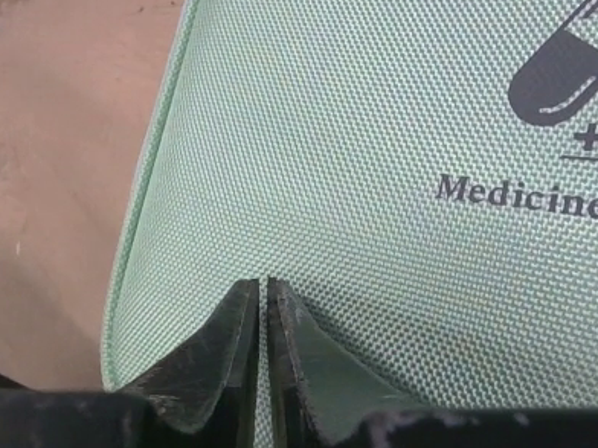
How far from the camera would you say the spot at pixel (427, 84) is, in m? Somewhere near 0.147m.
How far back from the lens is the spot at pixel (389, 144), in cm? The spot at pixel (389, 144) sits about 14.8cm away.
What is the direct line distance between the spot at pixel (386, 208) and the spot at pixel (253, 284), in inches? Somewhere around 1.4in.
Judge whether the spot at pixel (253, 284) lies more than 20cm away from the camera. No.
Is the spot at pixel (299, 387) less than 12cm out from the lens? Yes.
